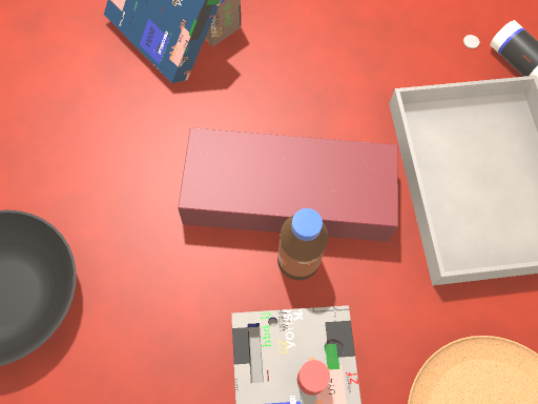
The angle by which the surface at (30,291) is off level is 0°.
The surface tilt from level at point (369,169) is 0°.
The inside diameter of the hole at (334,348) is 22 mm.
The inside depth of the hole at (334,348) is 5 mm.
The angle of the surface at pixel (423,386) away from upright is 68°.
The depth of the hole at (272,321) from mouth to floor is 9 mm.
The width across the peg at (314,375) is 31 mm.
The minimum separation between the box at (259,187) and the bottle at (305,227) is 6 mm.
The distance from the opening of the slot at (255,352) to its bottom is 20 mm.
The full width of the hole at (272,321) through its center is 11 mm.
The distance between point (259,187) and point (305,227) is 110 mm.
